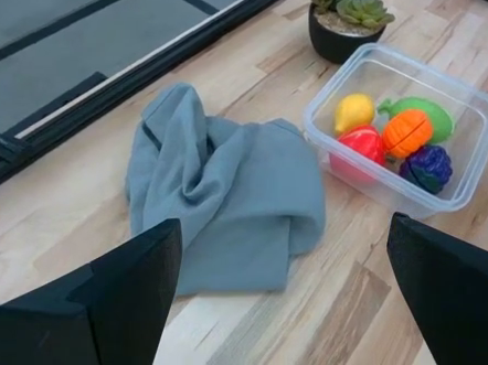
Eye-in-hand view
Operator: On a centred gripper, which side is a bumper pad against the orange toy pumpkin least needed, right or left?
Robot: left
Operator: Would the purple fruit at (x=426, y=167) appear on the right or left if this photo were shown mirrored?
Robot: left
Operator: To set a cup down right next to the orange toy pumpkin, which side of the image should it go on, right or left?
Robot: right
